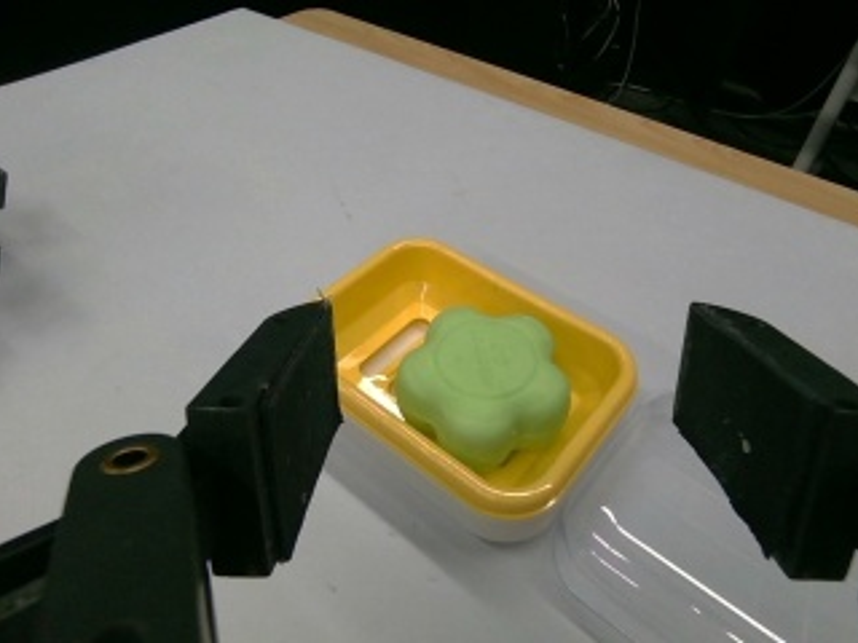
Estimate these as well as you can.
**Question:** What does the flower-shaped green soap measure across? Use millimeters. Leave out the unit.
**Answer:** 59

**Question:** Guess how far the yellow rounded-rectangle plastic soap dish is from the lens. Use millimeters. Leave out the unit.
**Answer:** 284

